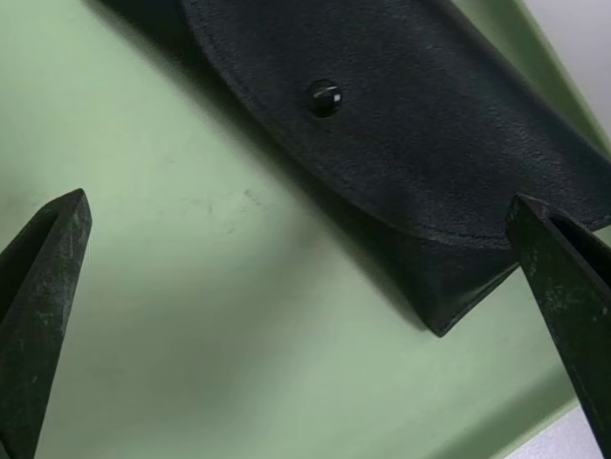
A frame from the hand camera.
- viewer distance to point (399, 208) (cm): 16
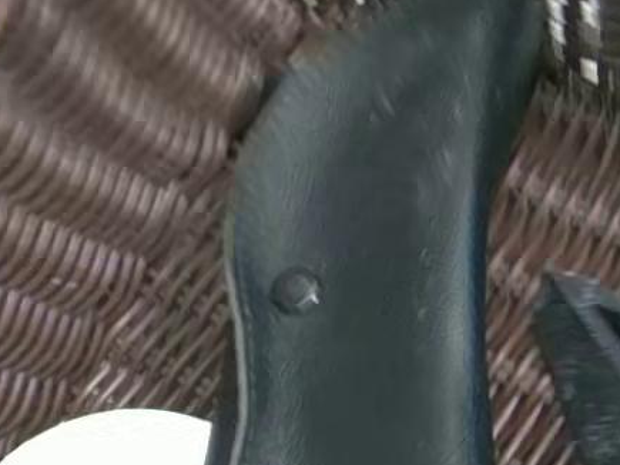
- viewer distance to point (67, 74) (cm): 22
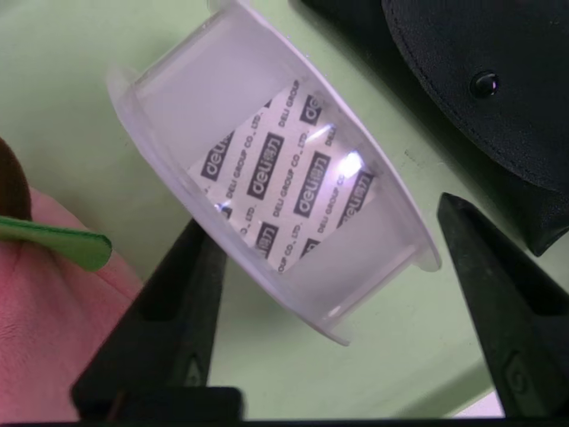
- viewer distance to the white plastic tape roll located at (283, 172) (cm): 8
